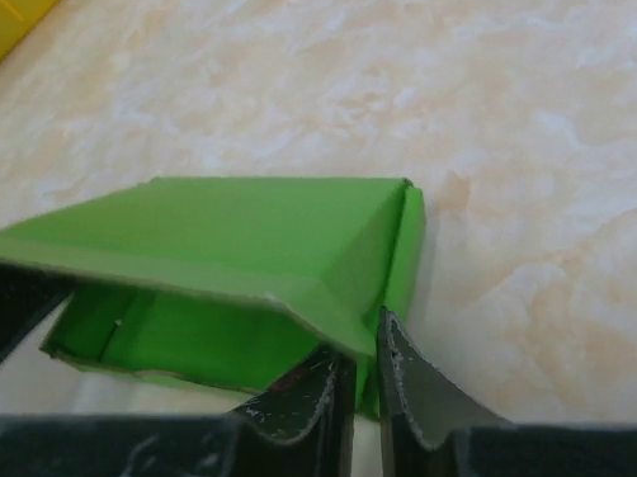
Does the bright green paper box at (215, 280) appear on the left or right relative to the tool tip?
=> left
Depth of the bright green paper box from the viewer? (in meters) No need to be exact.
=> 0.11
